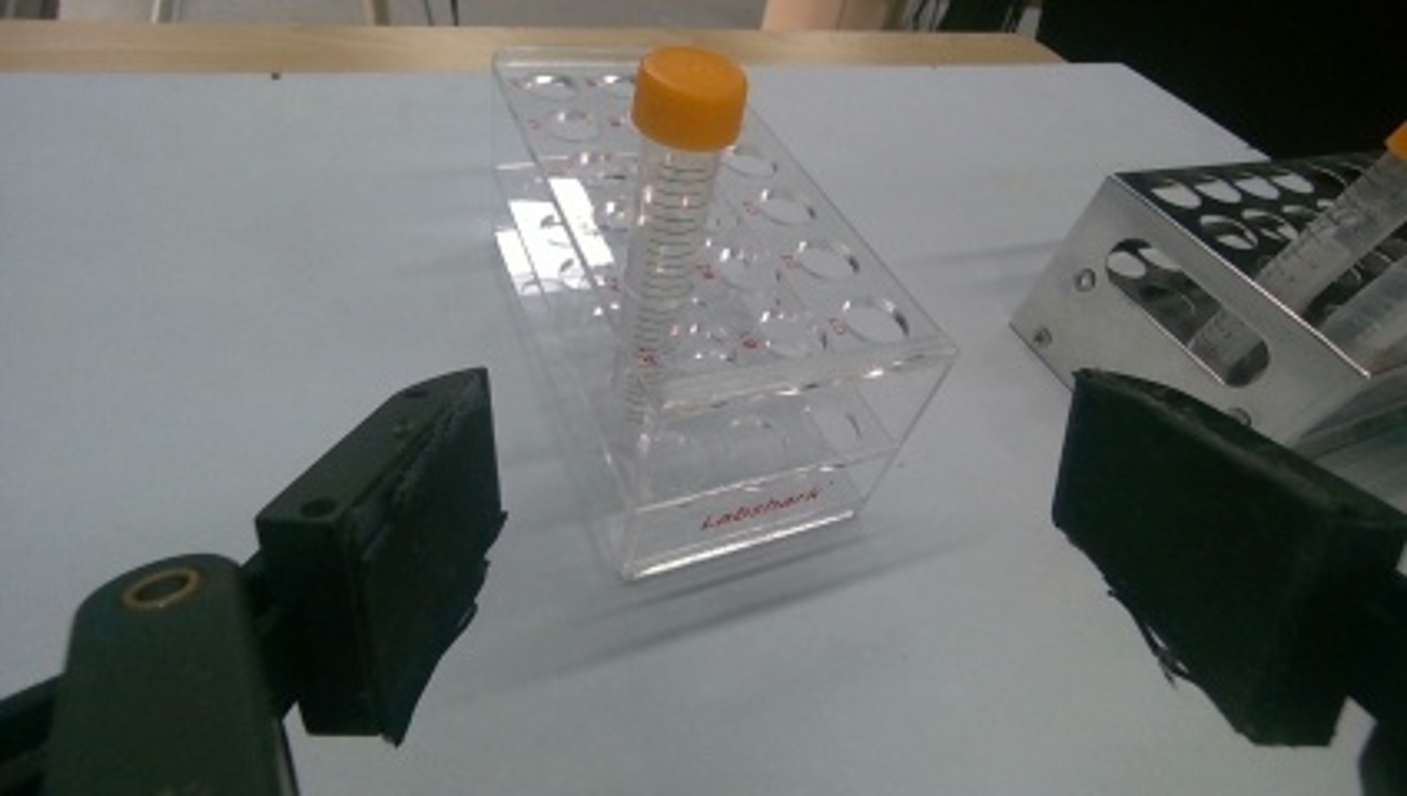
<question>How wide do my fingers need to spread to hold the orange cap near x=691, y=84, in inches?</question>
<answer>About 0.7 in.</answer>
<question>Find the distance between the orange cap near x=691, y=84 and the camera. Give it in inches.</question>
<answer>Somewhere near 5.1 in.</answer>
